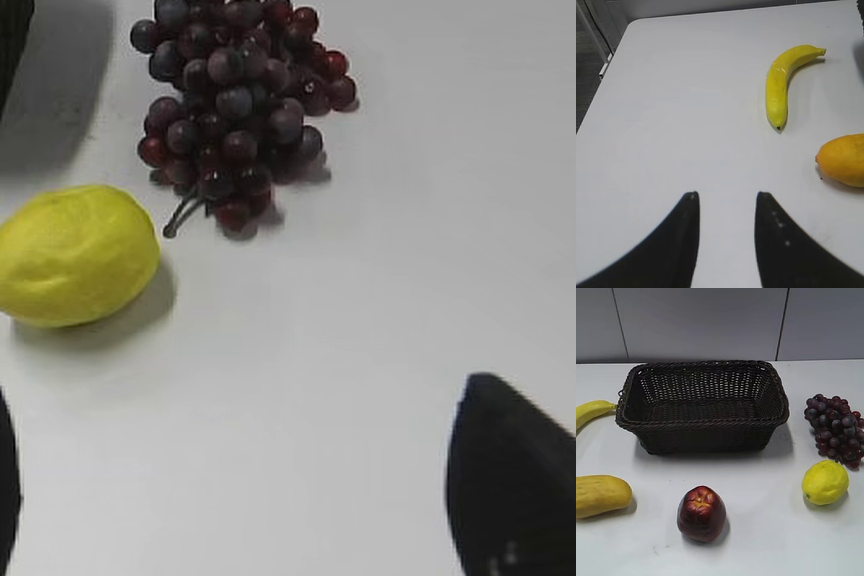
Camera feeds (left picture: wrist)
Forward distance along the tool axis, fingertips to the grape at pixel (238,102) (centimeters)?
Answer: Around 31.6cm to go.
